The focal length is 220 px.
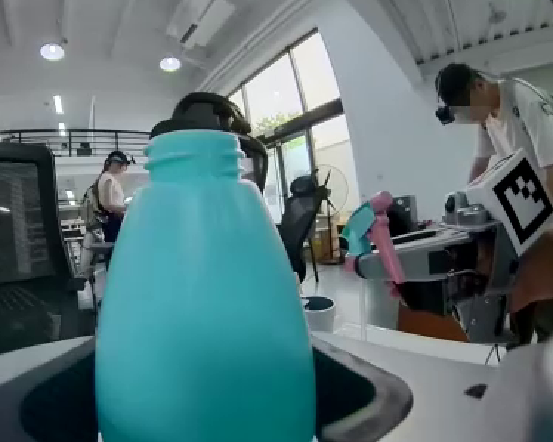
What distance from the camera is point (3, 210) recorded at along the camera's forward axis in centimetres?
23.9

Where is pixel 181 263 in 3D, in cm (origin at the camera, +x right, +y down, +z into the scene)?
(-3.1, 1.5, 6.8)

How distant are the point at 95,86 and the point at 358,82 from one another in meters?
5.53

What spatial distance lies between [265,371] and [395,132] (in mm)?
3788

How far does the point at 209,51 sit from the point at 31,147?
6242mm

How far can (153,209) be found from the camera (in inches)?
2.93

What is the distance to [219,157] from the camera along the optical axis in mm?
87

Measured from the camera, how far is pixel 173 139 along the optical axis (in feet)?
0.27

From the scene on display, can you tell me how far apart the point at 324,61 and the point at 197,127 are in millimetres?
4596

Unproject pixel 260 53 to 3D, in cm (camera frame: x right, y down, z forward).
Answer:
(-12.1, -379.4, 452.5)

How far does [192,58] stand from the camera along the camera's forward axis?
4.73m

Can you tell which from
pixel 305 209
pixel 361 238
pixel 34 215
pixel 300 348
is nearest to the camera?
pixel 300 348

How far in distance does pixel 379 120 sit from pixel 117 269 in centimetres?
391.6

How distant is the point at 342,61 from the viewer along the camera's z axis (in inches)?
137.28

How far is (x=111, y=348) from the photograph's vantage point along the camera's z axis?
56mm

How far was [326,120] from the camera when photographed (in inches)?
170.36

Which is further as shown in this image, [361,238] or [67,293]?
[67,293]

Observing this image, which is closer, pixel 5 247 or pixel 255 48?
pixel 5 247

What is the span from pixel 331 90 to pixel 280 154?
1803mm

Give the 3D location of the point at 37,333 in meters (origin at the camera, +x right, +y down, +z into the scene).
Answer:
(-0.566, 0.292, 0.304)

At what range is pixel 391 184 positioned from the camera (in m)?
3.29

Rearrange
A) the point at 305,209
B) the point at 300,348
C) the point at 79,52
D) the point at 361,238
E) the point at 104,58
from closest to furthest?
the point at 300,348 < the point at 361,238 < the point at 305,209 < the point at 79,52 < the point at 104,58
